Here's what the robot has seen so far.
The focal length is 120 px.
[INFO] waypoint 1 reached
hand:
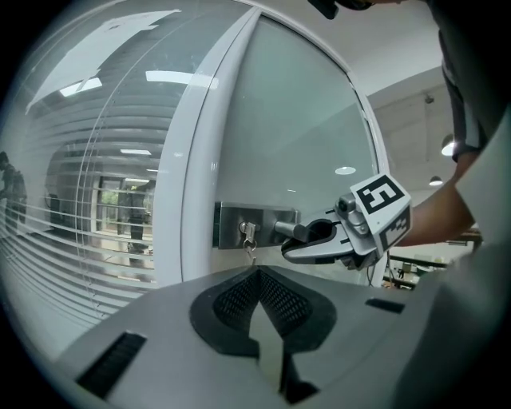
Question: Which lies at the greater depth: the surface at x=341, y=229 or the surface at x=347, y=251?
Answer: surface at x=341, y=229

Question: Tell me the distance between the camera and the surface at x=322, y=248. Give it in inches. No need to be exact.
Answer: 6

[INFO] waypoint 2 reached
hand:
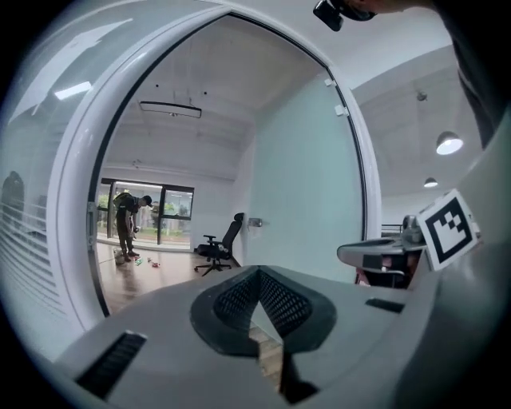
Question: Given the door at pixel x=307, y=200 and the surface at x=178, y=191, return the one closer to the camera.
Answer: door at pixel x=307, y=200

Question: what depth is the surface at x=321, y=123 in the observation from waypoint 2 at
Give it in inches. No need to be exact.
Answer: 26

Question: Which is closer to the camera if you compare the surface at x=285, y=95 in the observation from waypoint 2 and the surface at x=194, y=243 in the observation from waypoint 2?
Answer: surface at x=285, y=95 in the observation from waypoint 2

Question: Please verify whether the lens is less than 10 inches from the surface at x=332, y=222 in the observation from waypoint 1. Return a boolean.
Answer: True

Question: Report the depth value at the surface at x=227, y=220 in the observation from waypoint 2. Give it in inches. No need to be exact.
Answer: 136

